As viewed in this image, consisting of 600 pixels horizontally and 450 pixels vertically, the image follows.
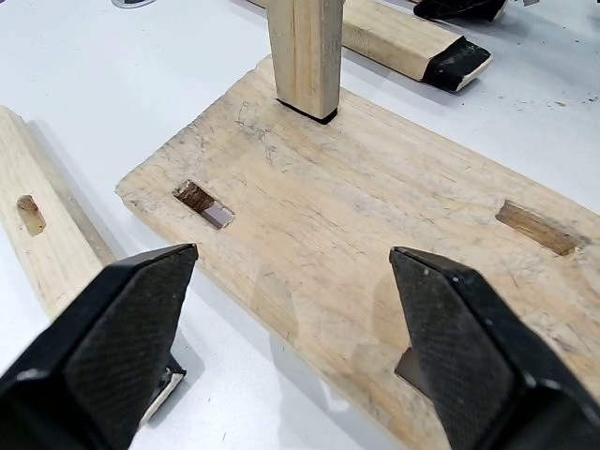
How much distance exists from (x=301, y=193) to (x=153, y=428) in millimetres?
133

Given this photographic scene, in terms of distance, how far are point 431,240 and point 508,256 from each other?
3.5 centimetres

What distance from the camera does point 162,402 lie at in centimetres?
13.5

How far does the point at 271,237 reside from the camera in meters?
0.143

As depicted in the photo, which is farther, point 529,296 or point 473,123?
point 473,123

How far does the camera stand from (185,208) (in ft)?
0.503

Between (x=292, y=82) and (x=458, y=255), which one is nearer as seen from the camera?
(x=458, y=255)

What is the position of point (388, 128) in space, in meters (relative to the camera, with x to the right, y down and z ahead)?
(0.053, -0.067, 0.170)

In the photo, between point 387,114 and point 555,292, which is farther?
point 387,114

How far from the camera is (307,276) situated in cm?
13.4

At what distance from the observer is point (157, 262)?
0.076m

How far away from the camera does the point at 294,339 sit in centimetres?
12.7

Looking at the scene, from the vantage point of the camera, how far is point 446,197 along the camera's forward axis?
14.6 cm

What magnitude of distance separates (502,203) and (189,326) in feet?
0.563

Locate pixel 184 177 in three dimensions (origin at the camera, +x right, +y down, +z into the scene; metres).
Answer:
(-0.065, -0.035, 0.159)

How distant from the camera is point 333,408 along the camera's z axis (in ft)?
0.419

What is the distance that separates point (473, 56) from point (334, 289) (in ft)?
0.643

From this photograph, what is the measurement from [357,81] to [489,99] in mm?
96

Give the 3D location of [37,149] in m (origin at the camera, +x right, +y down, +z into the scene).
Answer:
(-0.177, -0.061, 0.189)

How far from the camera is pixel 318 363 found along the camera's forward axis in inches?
4.81

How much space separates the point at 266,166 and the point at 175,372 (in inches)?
4.49
